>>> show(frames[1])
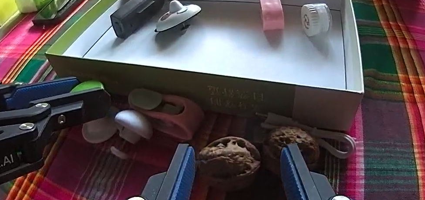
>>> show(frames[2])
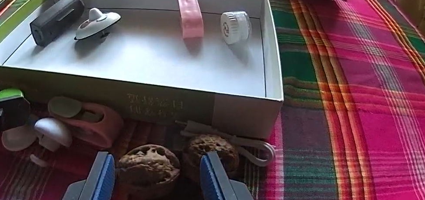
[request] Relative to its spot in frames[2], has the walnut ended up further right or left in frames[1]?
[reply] right
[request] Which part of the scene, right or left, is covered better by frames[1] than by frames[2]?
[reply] left
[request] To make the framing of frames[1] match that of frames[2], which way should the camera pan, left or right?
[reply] right
